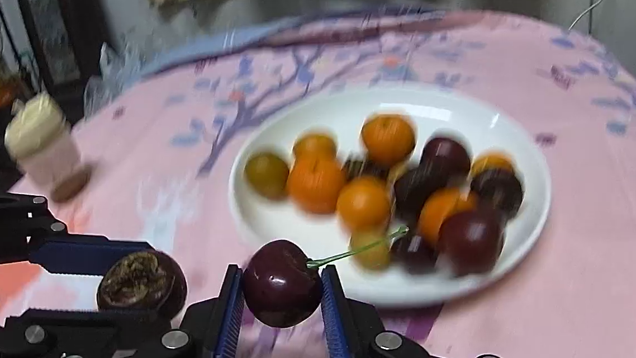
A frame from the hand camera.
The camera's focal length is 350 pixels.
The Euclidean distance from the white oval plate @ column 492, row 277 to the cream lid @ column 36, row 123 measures 44.3 cm.
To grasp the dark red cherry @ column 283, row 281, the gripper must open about 2.5 cm.
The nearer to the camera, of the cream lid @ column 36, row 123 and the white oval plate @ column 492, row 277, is the white oval plate.
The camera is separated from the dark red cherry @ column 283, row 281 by 10.8 cm.
